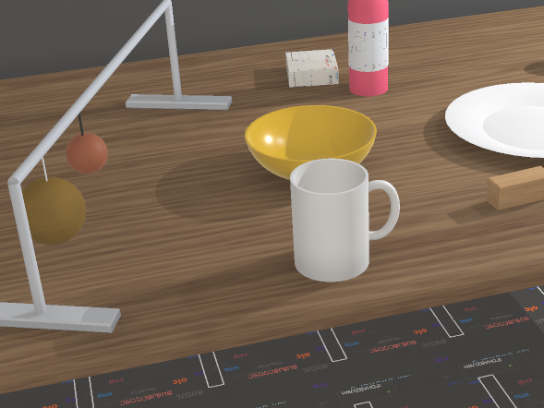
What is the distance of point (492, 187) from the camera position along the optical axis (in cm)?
116.4

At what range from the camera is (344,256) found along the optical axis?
3.407ft

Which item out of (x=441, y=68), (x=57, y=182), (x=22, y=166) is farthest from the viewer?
(x=441, y=68)

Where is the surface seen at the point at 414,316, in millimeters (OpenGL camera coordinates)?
(297, -234, -2025)

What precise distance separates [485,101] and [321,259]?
506 mm

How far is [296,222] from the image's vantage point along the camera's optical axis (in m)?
1.041

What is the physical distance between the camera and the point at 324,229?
1.021 meters

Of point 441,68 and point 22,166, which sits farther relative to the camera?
point 441,68

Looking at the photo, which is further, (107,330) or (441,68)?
(441,68)

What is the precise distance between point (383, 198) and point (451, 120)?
21.4 cm

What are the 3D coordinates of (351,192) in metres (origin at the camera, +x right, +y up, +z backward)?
(0.082, 0.012, -1.005)

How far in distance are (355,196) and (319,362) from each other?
0.955 metres

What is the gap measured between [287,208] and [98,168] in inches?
9.35

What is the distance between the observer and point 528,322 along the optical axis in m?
1.982

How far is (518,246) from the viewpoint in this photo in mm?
1094

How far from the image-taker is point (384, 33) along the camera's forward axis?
145.2cm

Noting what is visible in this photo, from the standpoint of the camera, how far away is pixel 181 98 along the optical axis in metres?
1.489
